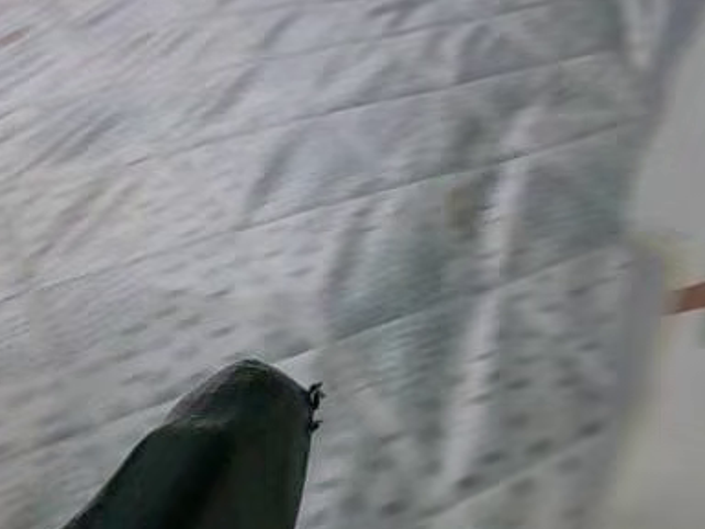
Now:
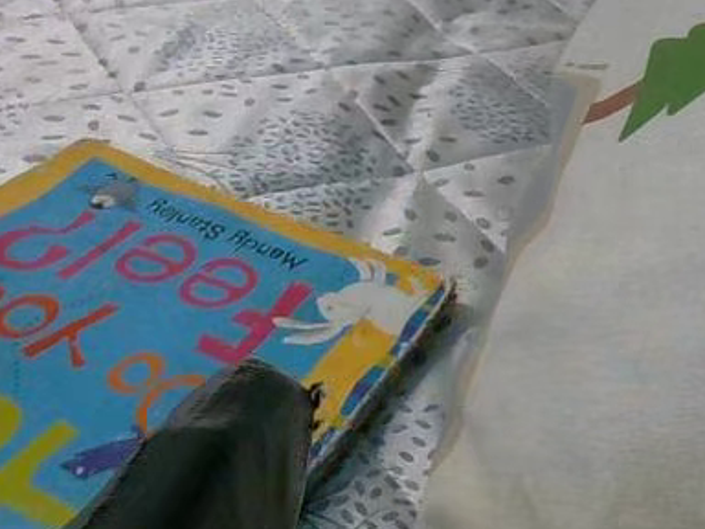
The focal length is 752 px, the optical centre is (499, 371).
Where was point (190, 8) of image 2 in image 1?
[270, 137]
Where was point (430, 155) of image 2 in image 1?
[507, 270]
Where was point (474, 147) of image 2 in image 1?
[545, 259]
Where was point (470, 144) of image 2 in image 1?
[542, 256]
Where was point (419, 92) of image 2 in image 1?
[488, 204]
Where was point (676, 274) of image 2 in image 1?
out of view
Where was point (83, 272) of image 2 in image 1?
hidden
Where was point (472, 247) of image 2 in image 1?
[556, 367]
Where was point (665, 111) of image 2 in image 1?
out of view
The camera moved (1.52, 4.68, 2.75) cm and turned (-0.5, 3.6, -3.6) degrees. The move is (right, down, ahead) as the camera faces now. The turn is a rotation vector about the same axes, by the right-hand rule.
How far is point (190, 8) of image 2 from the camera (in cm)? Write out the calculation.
Match in image 1: (270, 137)
Lens distortion: small
Without the rotation = (270, 137) rotated by (0.5, -3.6, 3.6) degrees = (232, 109)
Disparity in y = 109 − 8 = 101 px
Pixels from centre = 109 − 371 = -262 px
Depth = (focal length × move down − pixels from centre × move ahead) ÷ disparity = (752 × 4.68 − (-262) × 2.75) ÷ 101 = (3519.36 − (-720.5)) ÷ 101 = 4239.86 ÷ 101 = 42.0 cm
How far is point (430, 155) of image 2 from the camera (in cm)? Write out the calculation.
Match in image 1: (507, 270)
Lens distortion: small
Without the rotation = (507, 270) rotated by (0.5, -3.6, 3.6) degrees = (466, 262)
Disparity in y = 262 − 155 = 107 px
Pixels from centre = 262 − 371 = -109 px
Depth = (focal length × move down − pixels from centre × move ahead) ÷ disparity = (752 × 4.68 − (-109) × 2.75) ÷ 107 = (3519.36 − (-299.75)) ÷ 107 = 3819.11 ÷ 107 = 35.7 cm
